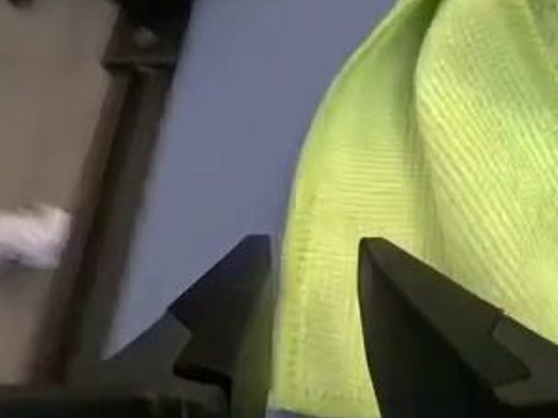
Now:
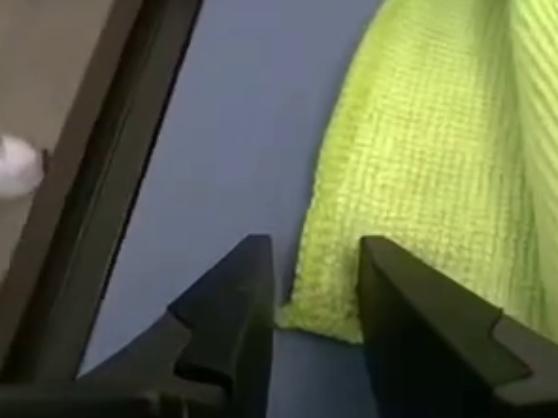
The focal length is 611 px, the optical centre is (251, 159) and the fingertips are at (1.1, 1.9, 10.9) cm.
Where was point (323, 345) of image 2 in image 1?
out of view
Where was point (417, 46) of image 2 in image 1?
[352, 136]
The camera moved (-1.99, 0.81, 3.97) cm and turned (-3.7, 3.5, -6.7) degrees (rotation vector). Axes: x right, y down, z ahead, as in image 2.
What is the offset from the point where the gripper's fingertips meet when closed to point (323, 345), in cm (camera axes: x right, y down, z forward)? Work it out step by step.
Same point in image 1: out of view, so can't triangulate
Estimated depth ≈ 10.8 cm
Right of the camera = (x - centre x) * depth / focal length = (323 - 251) * 10.8 / 611 = 1.3 cm
Down from the camera = (y - centre y) * depth / focal length = (345 - 159) * 10.8 / 611 = 3.3 cm
Offset = (right, down, depth) - fingertips = (1.3, 3.3, 10.8) - (1.1, 1.9, 10.9) = (0.2, 1.4, -0.1) cm
Between the fingers? maybe
